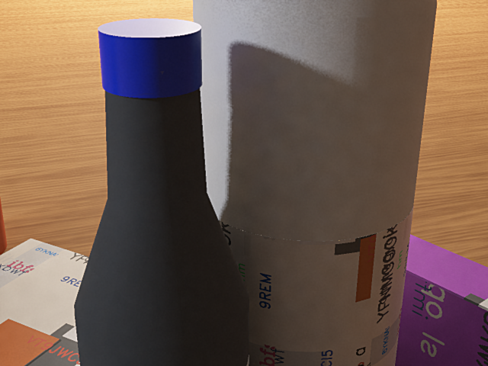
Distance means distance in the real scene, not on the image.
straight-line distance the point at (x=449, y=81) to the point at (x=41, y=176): 25.7 inches.
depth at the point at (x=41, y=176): 27.1 inches.
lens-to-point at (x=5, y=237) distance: 21.7 inches.
